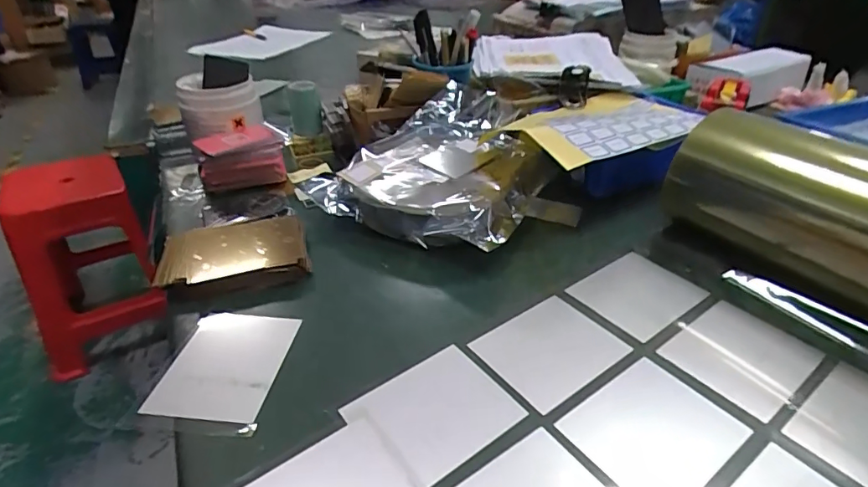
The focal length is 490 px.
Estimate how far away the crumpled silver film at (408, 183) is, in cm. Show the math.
Opposite edges: (326, 213), (497, 97)
True span ≈ 24.7 cm
Apparent span = √((497 − 326)² + (213 − 97)²) = 207 px
Depth = focal length × true span ÷ apparent span = 490 × 24.7 ÷ 207 = 58.5 cm
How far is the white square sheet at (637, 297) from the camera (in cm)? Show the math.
Opposite edges: (566, 289), (708, 294)
True span ≈ 12.6 cm
Apparent span = √((708 − 566)² + (294 − 289)²) = 142 px
Depth = focal length × true span ÷ apparent span = 490 × 12.6 ÷ 142 = 43.5 cm
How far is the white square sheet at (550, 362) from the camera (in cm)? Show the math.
Opposite edges: (468, 344), (631, 350)
True span ≈ 12.4 cm
Apparent span = √((631 − 468)² + (350 − 344)²) = 163 px
Depth = focal length × true span ÷ apparent span = 490 × 12.4 ÷ 163 = 37.3 cm
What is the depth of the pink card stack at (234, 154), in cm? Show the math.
Opposite edges: (198, 166), (282, 152)
True span ≈ 10.6 cm
Apparent span = √((282 − 198)² + (166 − 152)²) = 85 px
Depth = focal length × true span ÷ apparent span = 490 × 10.6 ÷ 85 = 61.1 cm
